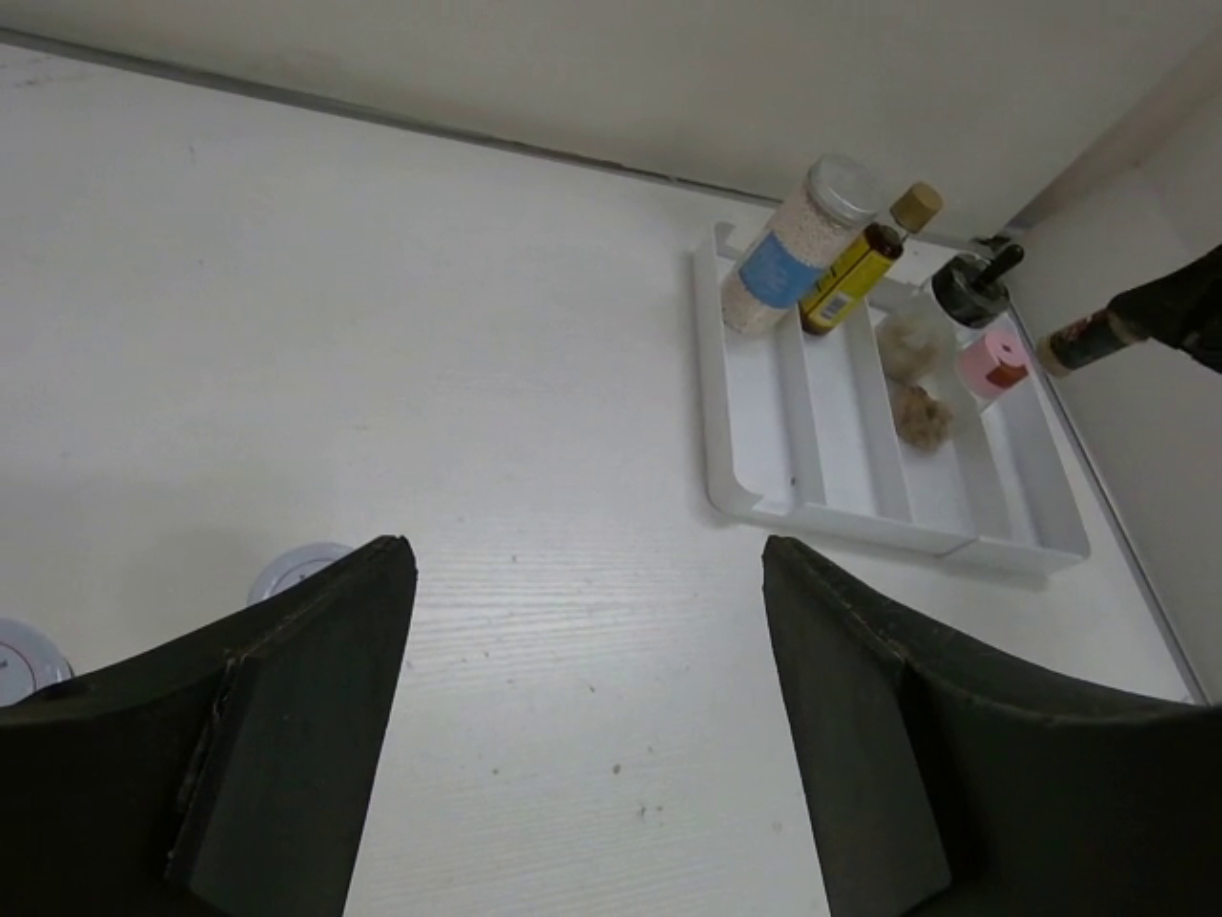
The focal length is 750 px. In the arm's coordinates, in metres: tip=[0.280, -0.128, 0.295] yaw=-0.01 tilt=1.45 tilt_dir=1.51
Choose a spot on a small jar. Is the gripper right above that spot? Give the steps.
Small jar: at (837, 199)
Where the gripper would land: (383, 778)
Gap right in the picture ≈ 0.225 m
Gap up in the picture ≈ 0.364 m
Picture right, in the arm's axes = (cos(yaw), sin(yaw)) = (cos(-0.01), sin(-0.01)) = (1.000, -0.010)
Picture up, in the arm's axes = (-sin(yaw), cos(yaw)) = (0.010, 1.000)
Move = gap right × picture right + gap up × picture up = 0.225 × (1.000, -0.010) + 0.364 × (0.010, 1.000) = (0.229, 0.362) m
New position = tip + move = (0.280, -0.128) + (0.229, 0.362) = (0.509, 0.234) m
Length of the move = √(0.229² + 0.362²) = 0.428 m
Lined up (within 0.02 m)? 0.428 ≥ 0.02, so no
